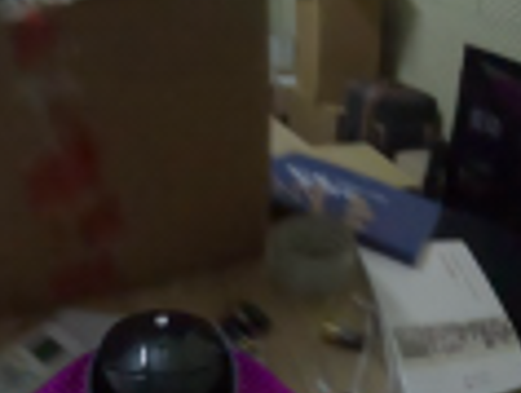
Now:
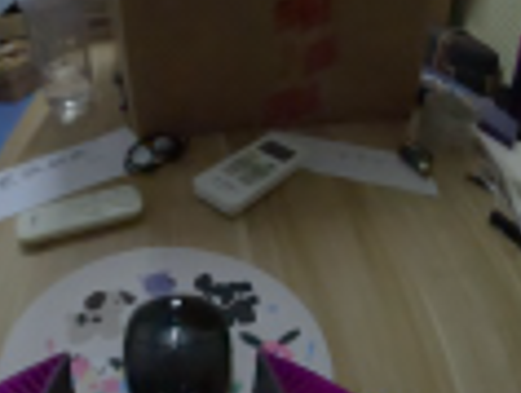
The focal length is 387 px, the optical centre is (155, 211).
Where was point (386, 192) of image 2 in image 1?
hidden
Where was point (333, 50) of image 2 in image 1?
[116, 212]
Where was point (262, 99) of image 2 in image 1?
[44, 279]
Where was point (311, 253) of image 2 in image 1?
out of view
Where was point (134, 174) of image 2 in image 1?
out of view
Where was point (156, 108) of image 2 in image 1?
out of view
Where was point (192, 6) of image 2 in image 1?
out of view
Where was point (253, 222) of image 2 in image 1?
out of view
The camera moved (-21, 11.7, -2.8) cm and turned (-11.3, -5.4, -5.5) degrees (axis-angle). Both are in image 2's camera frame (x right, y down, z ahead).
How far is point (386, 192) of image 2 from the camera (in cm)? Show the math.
Match in image 1: hidden, so can't triangulate
Depth ≈ 36.1 cm
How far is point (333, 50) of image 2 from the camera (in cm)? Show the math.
Match in image 1: (116, 212)
Lens distortion: too large to triangulate
Depth ≈ 39.8 cm
